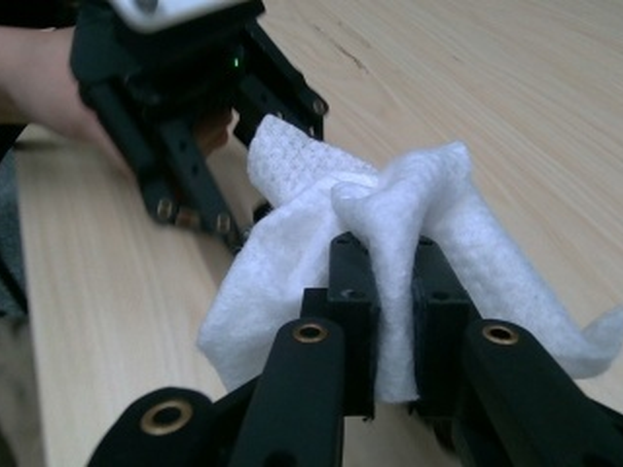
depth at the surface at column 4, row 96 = 23 cm.
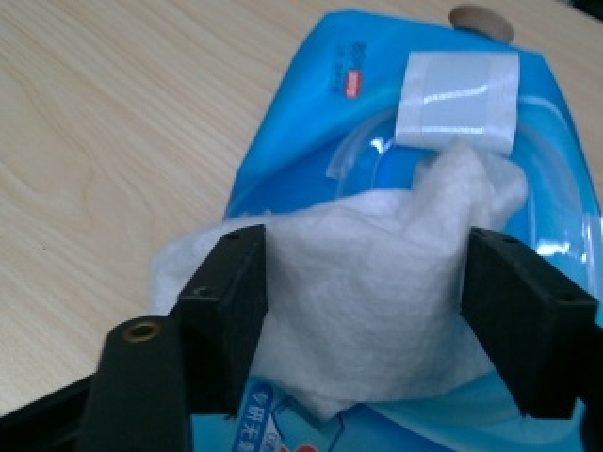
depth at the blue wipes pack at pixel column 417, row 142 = 13 cm.
